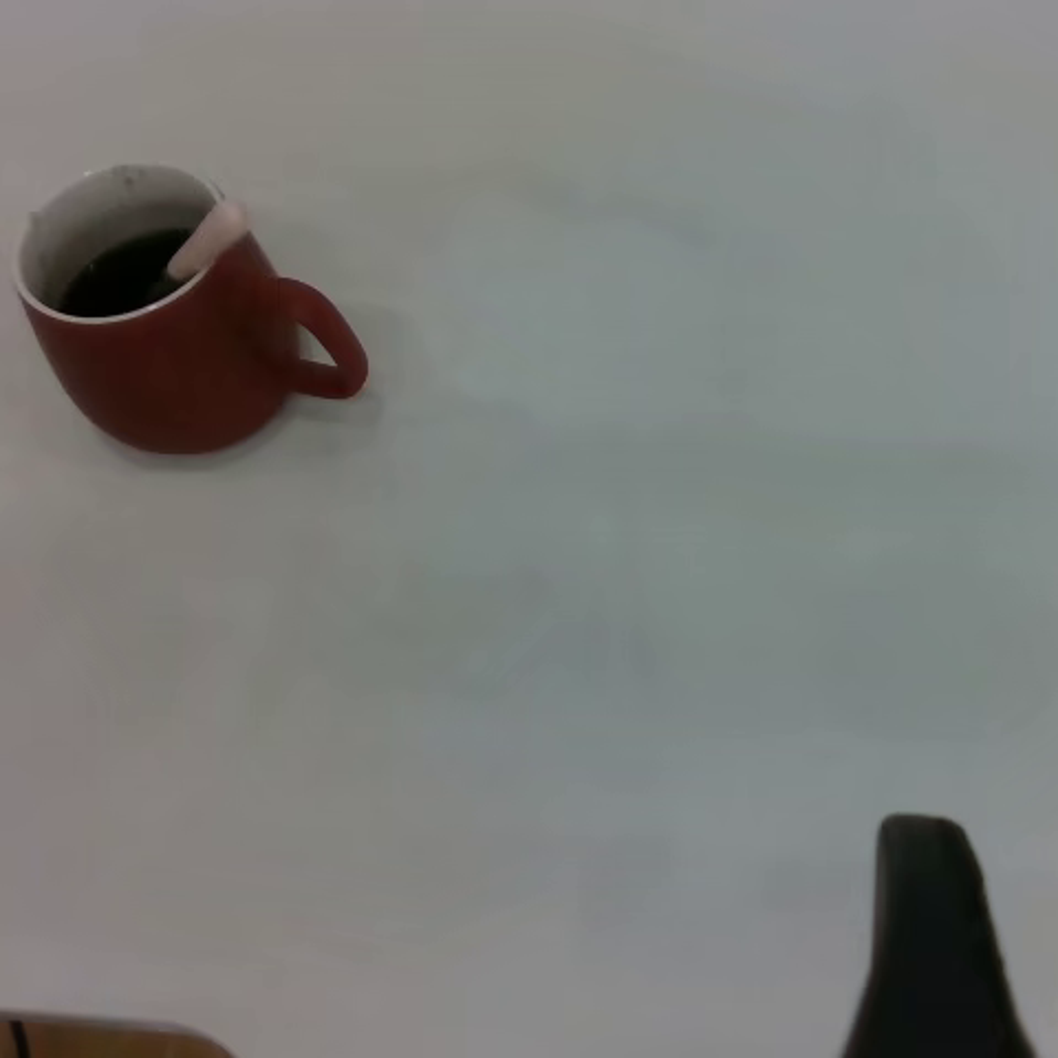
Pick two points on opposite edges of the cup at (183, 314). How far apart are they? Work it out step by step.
Physical size ≈ 10.1 cm
Edges: (83, 411), (259, 243)
Apparent size = √((259 - 83)² + (411 - 243)²) = 243 px
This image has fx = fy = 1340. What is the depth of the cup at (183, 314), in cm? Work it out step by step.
Distance from the camera = focal length × physical size / apparent size = 1340 × 10.1 / 243 = 55.7 cm
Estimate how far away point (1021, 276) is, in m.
0.621
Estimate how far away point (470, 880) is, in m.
0.483
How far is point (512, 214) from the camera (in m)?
0.639
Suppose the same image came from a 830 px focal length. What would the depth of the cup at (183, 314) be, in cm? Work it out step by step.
Distance from the camera = focal length × physical size / apparent size = 830 × 10.1 / 243 = 34.5 cm
